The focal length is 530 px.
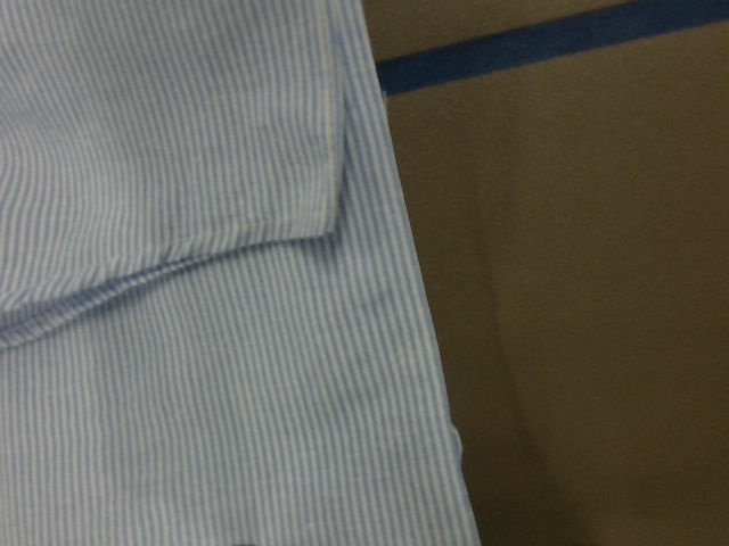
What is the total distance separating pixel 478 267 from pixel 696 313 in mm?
58

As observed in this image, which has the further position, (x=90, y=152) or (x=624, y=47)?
(x=90, y=152)

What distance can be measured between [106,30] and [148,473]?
137mm

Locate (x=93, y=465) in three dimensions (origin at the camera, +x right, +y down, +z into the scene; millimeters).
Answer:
(-88, 63, 171)

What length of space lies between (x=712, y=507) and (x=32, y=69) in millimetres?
237

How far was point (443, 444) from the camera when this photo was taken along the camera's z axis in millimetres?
150

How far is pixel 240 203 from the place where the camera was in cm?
15.4

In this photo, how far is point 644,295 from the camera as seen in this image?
142 millimetres

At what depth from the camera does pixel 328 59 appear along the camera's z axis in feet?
0.477

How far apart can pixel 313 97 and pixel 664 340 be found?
0.117 m

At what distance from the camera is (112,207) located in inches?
6.38

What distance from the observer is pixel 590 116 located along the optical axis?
0.141 metres

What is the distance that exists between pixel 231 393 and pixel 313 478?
3.5 centimetres

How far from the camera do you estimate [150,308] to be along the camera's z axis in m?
0.164

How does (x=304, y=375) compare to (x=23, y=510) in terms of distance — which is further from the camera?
(x=23, y=510)

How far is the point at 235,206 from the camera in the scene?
154 mm

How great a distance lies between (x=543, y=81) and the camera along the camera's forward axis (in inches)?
5.59

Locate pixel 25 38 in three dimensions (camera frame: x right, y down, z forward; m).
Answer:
(-0.105, -0.072, 0.162)

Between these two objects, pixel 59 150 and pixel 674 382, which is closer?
pixel 674 382

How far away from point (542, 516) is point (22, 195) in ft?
0.619

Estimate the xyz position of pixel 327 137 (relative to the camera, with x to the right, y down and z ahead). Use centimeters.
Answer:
(-1.1, -3.7, 14.7)
